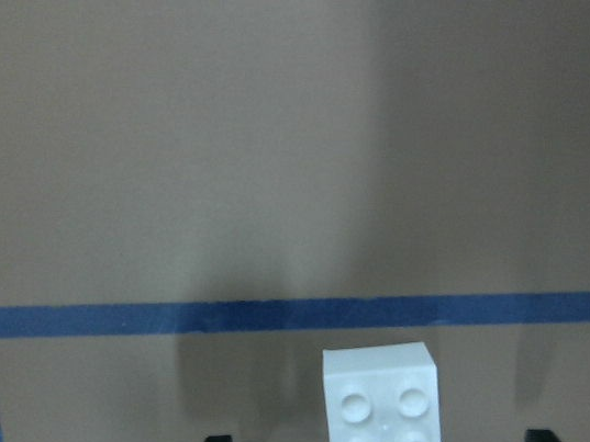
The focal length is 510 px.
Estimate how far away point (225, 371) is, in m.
0.16
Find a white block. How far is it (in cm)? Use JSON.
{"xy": [380, 389], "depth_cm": 14.4}
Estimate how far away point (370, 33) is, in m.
0.15
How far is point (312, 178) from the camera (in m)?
0.15
